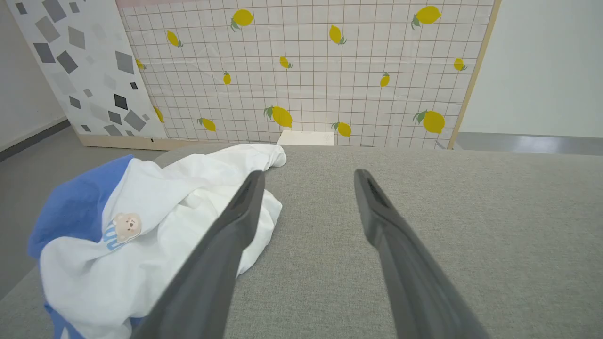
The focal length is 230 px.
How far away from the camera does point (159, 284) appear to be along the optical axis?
0.590 ft

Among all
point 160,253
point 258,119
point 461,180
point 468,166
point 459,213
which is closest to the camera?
point 160,253

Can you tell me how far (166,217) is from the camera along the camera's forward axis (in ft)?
0.711

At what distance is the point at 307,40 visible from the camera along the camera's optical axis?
2.581 ft

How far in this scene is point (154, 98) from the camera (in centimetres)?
100.2

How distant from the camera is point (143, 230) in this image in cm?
20.4

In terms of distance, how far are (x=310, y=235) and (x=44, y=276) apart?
0.753 ft

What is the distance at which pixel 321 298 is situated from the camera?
20.8 centimetres

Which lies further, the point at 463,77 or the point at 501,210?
the point at 463,77

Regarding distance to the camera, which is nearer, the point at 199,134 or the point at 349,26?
the point at 349,26

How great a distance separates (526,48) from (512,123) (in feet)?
1.056

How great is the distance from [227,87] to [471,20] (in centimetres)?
86.0

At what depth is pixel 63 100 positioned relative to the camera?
1.071m

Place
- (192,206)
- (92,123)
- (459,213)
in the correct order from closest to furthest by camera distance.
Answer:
(192,206), (459,213), (92,123)

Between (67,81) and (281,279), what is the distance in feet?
4.544

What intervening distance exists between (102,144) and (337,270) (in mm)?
1489

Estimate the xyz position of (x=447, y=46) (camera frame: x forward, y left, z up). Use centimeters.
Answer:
(72.9, -47.6, 36.8)

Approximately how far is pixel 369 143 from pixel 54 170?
150.8cm

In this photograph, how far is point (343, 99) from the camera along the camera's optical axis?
0.878 metres

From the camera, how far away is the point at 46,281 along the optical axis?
161 mm

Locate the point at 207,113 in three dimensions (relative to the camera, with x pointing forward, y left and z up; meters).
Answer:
(1.008, 0.399, 0.207)

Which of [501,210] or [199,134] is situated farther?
[199,134]

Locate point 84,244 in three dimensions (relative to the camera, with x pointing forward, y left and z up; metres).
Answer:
(0.188, 0.182, -0.071)
